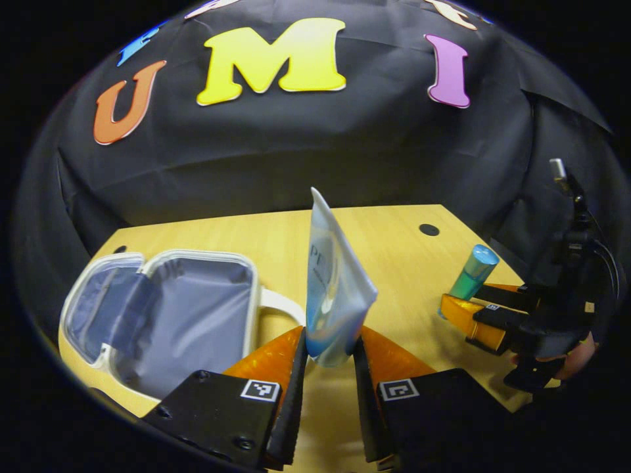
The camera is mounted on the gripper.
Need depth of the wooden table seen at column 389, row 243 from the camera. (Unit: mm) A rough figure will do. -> 423
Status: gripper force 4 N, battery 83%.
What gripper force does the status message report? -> 4 N
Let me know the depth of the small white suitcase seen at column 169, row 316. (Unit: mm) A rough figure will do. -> 250
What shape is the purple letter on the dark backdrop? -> It is shaped like a capital letter I.
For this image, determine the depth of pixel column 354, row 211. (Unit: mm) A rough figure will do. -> 538
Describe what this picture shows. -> A gripper with orange and black fingers holds a pale blue and white item near an open pouch, while a second gripper on the right holds a teal-capped item.
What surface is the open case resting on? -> A light wooden table
